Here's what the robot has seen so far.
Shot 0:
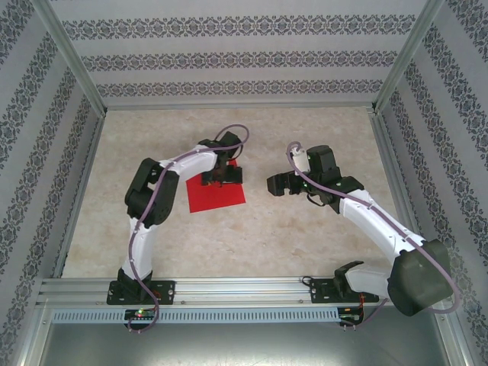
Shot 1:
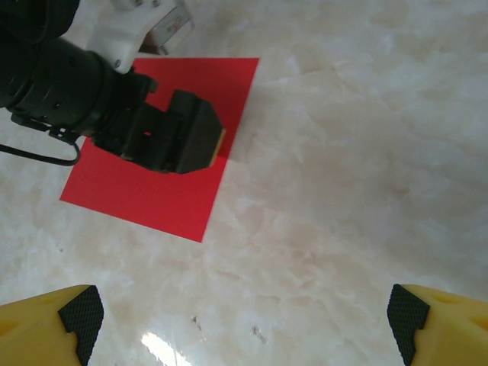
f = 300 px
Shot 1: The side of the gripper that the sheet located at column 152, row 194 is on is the left.
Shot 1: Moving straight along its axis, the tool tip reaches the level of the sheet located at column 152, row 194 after 202 mm.
